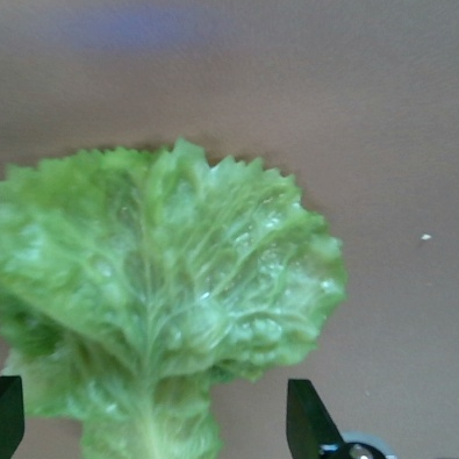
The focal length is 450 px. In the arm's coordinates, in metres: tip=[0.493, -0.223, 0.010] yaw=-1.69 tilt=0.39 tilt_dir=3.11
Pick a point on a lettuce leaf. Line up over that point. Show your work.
Lettuce leaf: pixel (158, 275)
Where the gripper would land: (159, 388)
Gap right in the picture ≈ 0.002 m
Gap up in the picture ≈ 0.052 m
Picture right, in the arm's axes = (cos(yaw), sin(yaw)) = (cos(-1.69), sin(-1.69)) = (-0.119, -0.993)
Picture up, in the arm's axes = (-sin(yaw), cos(yaw)) = (0.993, -0.119)
Move = gap right * picture right + gap up * picture up = 0.002 * (-0.119, -0.993) + 0.052 * (0.993, -0.119) = (0.051, -0.008) m
New position = tip + move = (0.493, -0.223) + (0.051, -0.008) = (0.544, -0.231) m
Length of the move = sqrt(0.051^2 + (-0.008)^2) = 0.052 m
Already lined up (within 0.02 m)? 0.052 >= 0.02, so no
